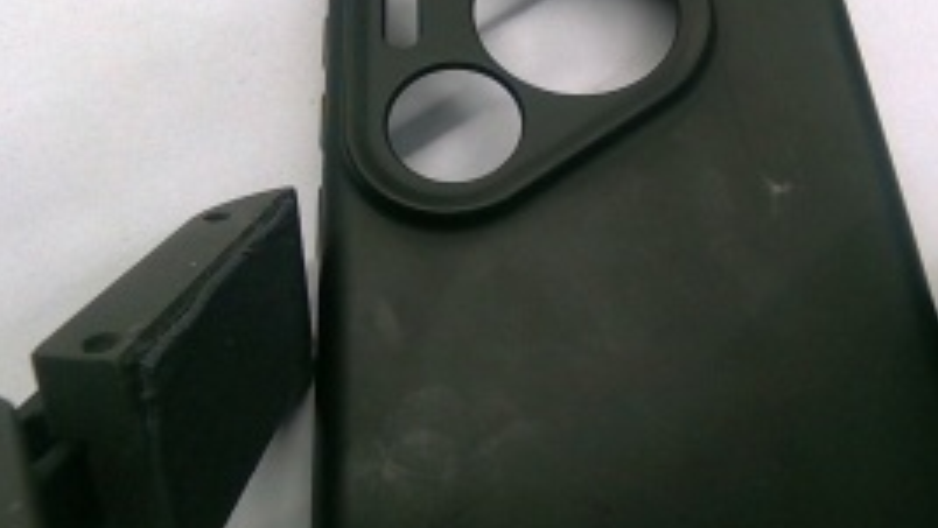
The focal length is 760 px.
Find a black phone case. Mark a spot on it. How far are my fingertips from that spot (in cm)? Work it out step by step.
Where the fingertips would meet: at (613, 234), depth ≈ 11.2 cm
Black phone case: at (645, 449), depth ≈ 8.7 cm
Ahead = object depth − fingertip depth = 8.7 − 11.2 = -2.5 cm
Right of the fingertips ≈ 0.2 cm
Down from the fingertips ≈ 2.4 cm
Straight-line distance = √(ahead² + right² + down²) = √((-2.5)² + 0.2² + 2.4²) = 3.5 cm
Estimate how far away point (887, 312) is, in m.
0.094
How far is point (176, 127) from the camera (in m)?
0.112
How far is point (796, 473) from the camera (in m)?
0.087
